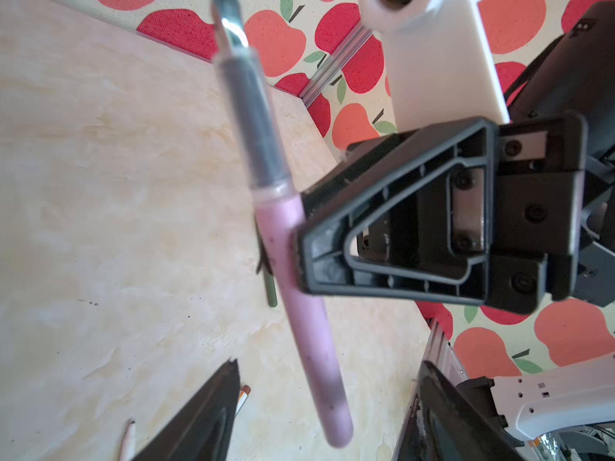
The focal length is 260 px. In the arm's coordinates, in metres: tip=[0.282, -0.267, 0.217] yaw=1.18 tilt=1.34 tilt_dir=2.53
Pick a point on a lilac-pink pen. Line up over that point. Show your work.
Lilac-pink pen: at (276, 197)
Where the gripper would land: (142, 443)
Gap right in the picture ≈ -0.052 m (measured in the arm's xy plane; from this camera angle, the point appears right of the landing spot)
Gap up in the picture ≈ 0.016 m
Picture right, in the arm's axes = (cos(yaw), sin(yaw)) = (cos(1.18), sin(1.18)) = (0.381, 0.925)
Picture up, in the arm's axes = (-sin(yaw), cos(yaw)) = (-0.925, 0.381)
Move = gap right · picture right + gap up · picture up = -0.052 · (0.381, 0.925) + 0.016 · (-0.925, 0.381) = (-0.035, -0.042) m
New position = tip + move = (0.282, -0.267) + (-0.035, -0.042) = (0.247, -0.309) m
Distance to move = √((-0.035)² + (-0.042)²) = 0.055 m
Already lined up (within 0.02 m)? 0.055 ≥ 0.02, so no
